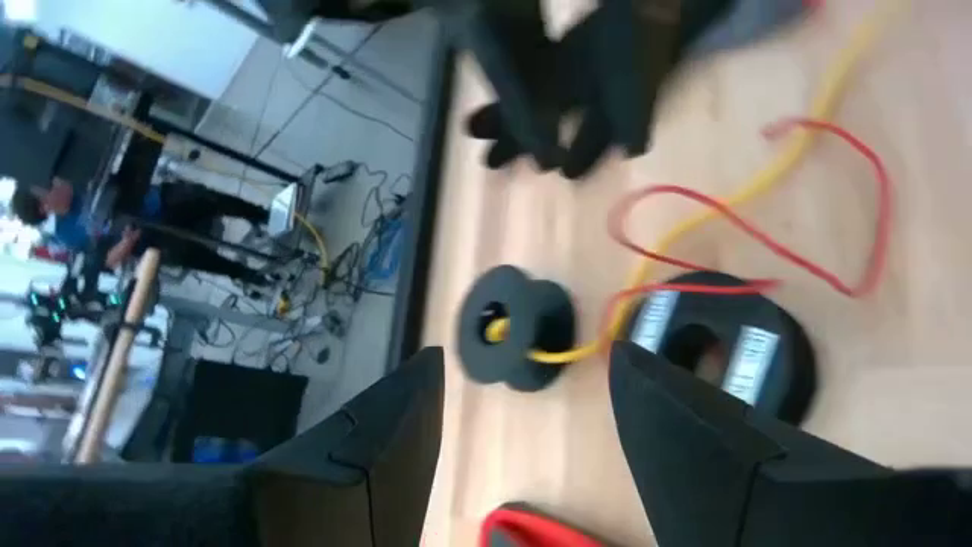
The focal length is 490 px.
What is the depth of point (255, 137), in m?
4.235
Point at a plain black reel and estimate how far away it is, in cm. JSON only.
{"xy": [517, 328], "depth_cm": 26.0}
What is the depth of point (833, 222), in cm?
19.4
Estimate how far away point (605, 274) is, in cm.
27.0
